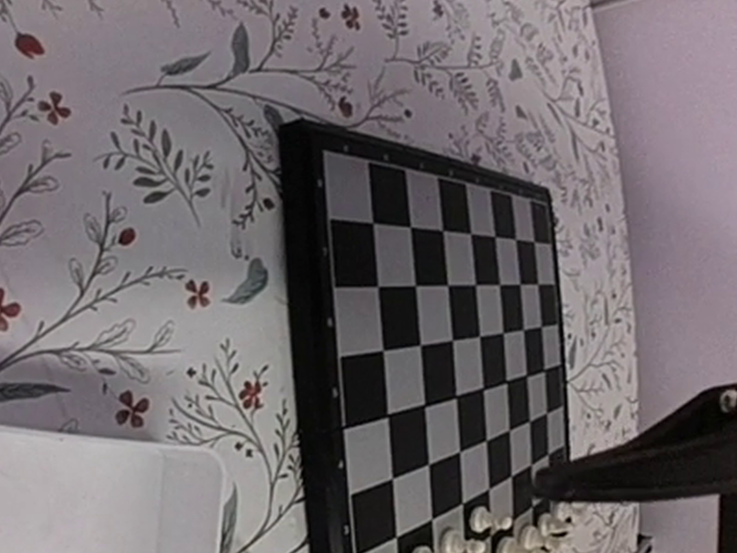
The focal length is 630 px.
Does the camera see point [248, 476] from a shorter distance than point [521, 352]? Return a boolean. true
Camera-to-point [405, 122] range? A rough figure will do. about 373 millimeters
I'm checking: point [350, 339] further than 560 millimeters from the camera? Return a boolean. false
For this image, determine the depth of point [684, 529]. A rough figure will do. about 703 millimeters
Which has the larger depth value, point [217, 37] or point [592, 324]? point [592, 324]
